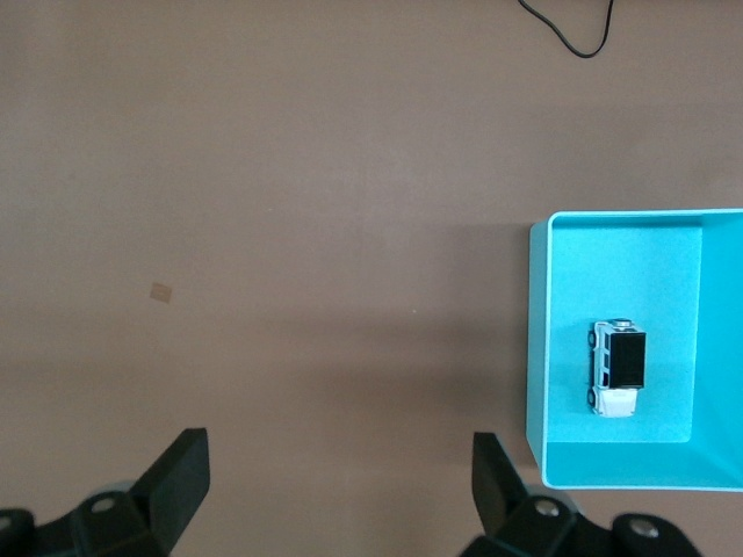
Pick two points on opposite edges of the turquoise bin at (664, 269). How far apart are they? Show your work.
Actual size ≈ 33.0 cm
Edge pixels: (635, 212), (635, 487)
Size in the image = 487 − 212 = 275 px
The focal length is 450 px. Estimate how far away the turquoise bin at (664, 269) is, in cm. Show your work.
Distance = focal length × actual size ÷ size in the image = 450 × 33.0 ÷ 275 = 54.0 cm
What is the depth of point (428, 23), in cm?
57.1
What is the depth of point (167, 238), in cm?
61.5
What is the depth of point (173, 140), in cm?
60.2
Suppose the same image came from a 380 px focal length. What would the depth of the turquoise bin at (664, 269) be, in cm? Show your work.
Distance = focal length × actual size ÷ size in the image = 380 × 33.0 ÷ 275 = 45.6 cm
